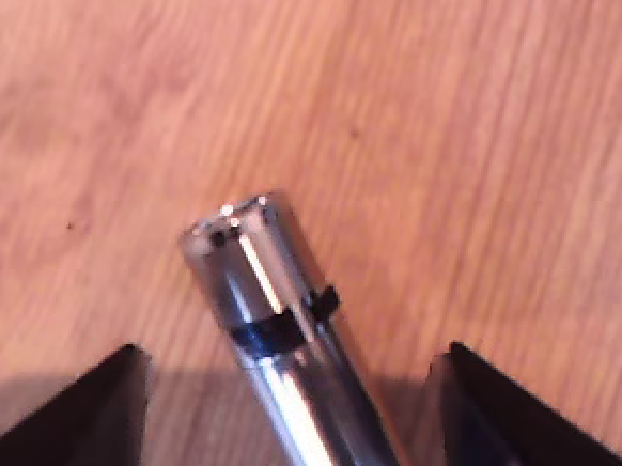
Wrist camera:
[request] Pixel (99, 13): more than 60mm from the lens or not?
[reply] Yes.
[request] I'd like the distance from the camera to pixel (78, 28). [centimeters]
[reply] Somewhere near 13.9cm.
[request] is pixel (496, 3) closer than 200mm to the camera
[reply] Yes.
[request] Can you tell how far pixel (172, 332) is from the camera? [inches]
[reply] 5.8in or so.
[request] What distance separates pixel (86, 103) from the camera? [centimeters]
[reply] Depth: 14.1cm.
